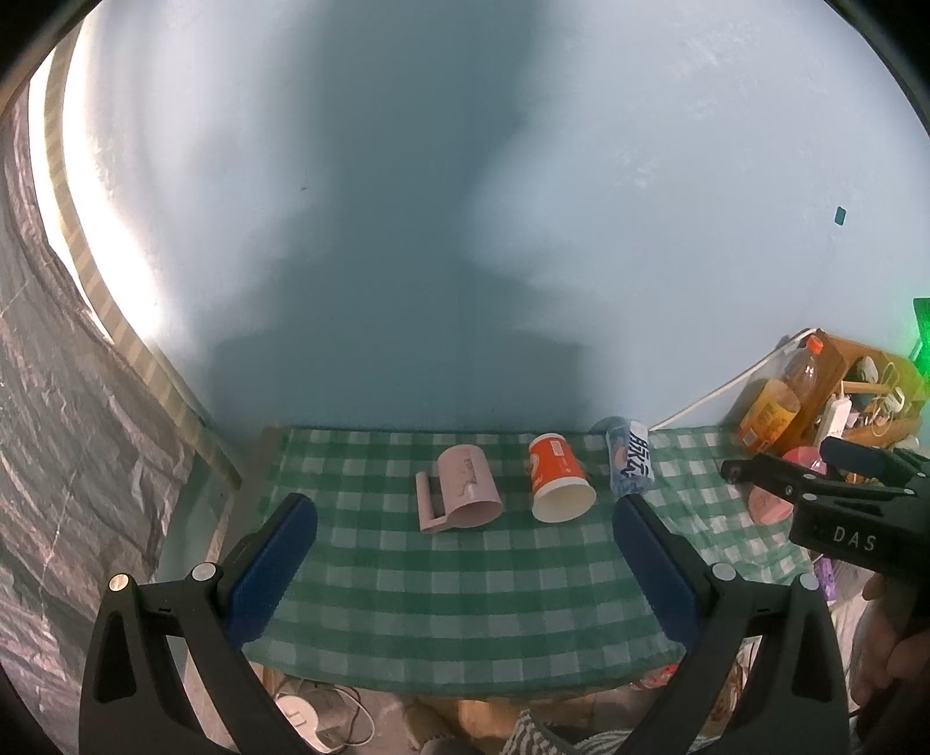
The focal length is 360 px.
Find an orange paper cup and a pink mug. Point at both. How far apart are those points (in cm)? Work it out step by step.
Orange paper cup: pixel (563, 493), depth: about 44.3 cm
Pink mug: pixel (466, 483), depth: about 43.8 cm
Gap in the image plane: about 12.9 cm
Depth gap = 44.3 - 43.8 = 0.5 cm
Total distance = sqrt(gap in the image plane^2 + depth gap^2) = sqrt(12.9^2 + 0.5^2) = 12.9 cm
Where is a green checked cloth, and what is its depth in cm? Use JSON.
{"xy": [518, 606], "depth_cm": 38.5}
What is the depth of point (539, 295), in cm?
41.2
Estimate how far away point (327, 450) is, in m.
0.550
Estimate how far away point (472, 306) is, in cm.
42.4
